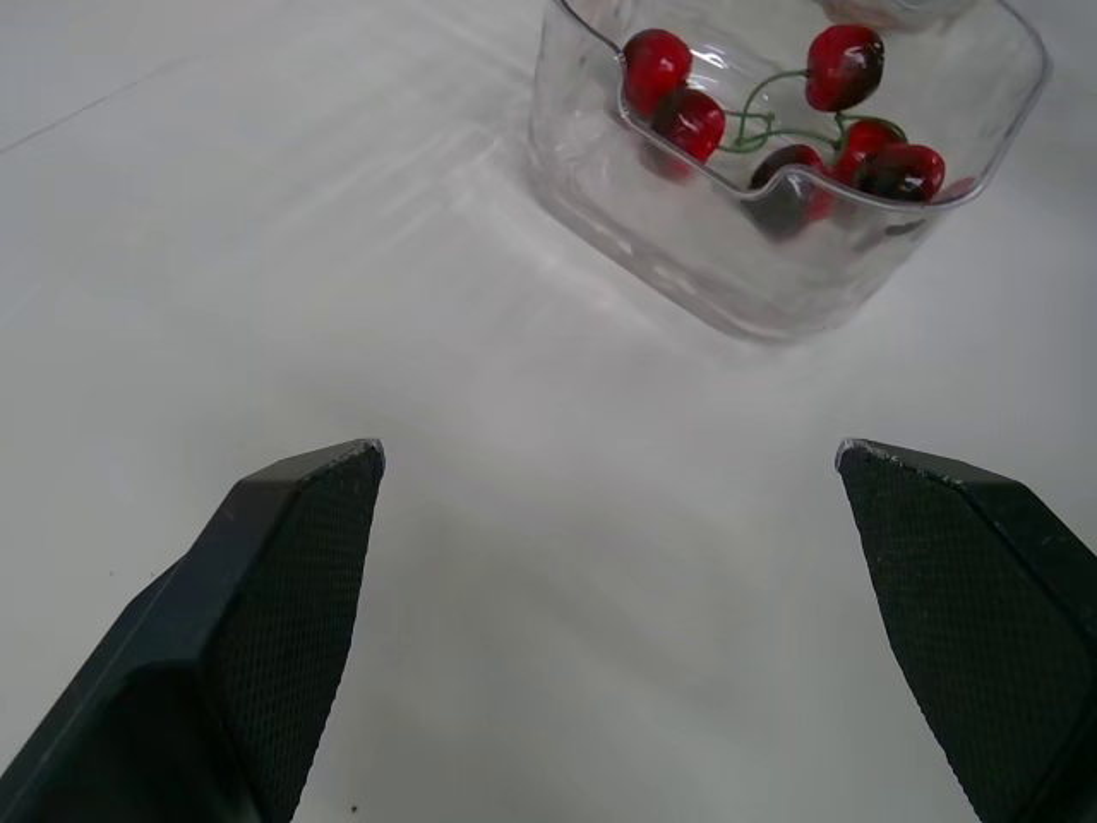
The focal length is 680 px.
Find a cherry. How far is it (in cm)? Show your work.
Position in the image: (847, 52)
Opposite edges: (808, 68), (881, 68)
Size in the image = 881 - 808 = 73 px
Actual size: about 2.8 cm
Distance = focal length * actual size / size in the image = 680 * 2.8 / 73 = 26.1 cm
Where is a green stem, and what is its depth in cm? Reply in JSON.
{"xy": [797, 72], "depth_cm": 28.4}
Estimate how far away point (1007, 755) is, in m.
0.066
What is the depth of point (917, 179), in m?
0.251
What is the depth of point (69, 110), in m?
0.234
